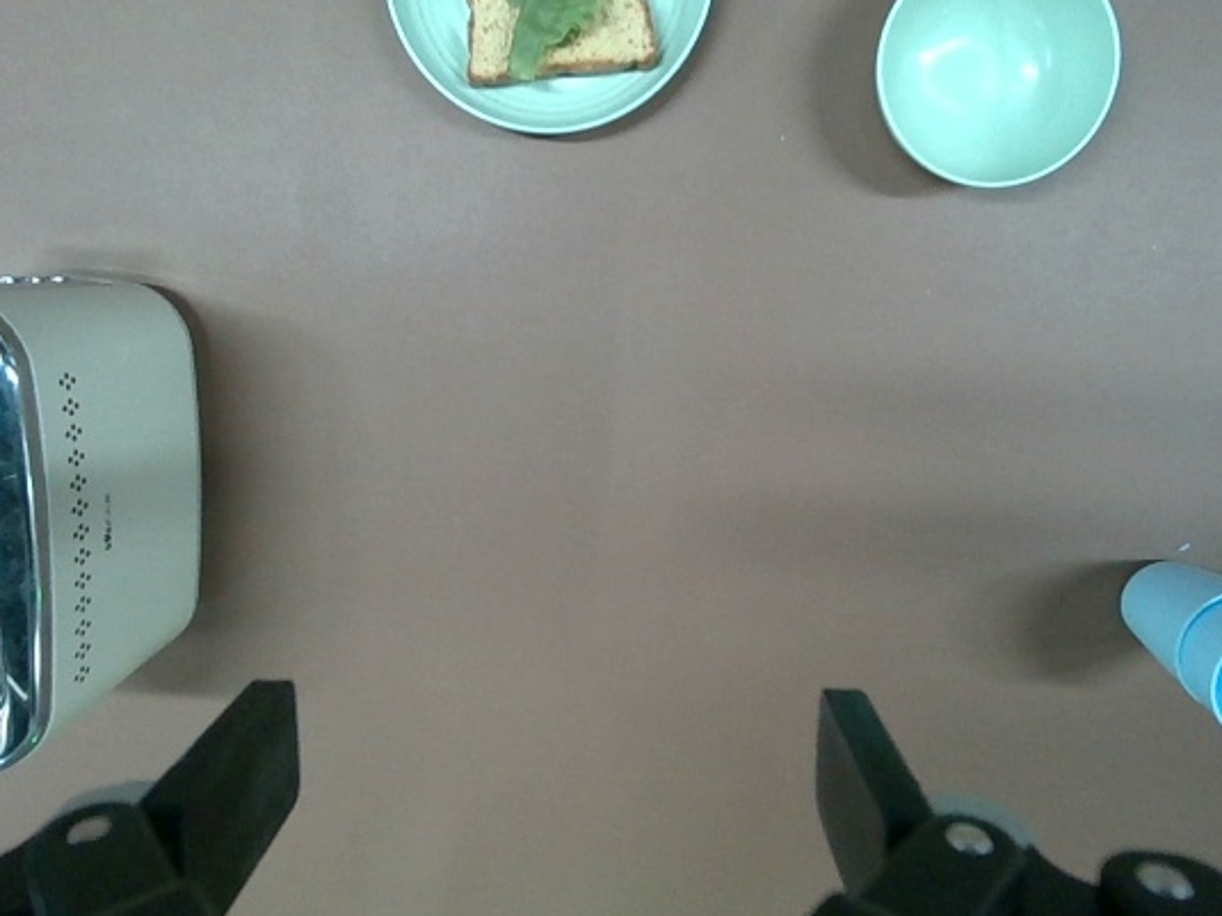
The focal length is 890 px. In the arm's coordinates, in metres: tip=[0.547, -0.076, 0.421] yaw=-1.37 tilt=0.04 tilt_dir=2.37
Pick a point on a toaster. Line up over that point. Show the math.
Toaster: at (37, 394)
Where the gripper would land: (622, 425)
Gap right in the image ≈ -0.277 m
Gap up in the image ≈ 0.042 m
Image right, in the arm's axes = (cos(yaw), sin(yaw)) = (cos(-1.37), sin(-1.37)) = (0.199, -0.980)
Image up, in the arm's axes = (-sin(yaw), cos(yaw)) = (0.980, 0.199)
Move = gap right × image right + gap up × image up = -0.277 × (0.199, -0.980) + 0.042 × (0.980, 0.199) = (-0.014, 0.280) m
New position = tip + move = (0.547, -0.076) + (-0.014, 0.280) = (0.533, 0.204) m
Distance to move = √((-0.014)² + 0.280²) = 0.280 m
Lined up to begin with (within 0.02 m)? 0.280 ≥ 0.02, so no
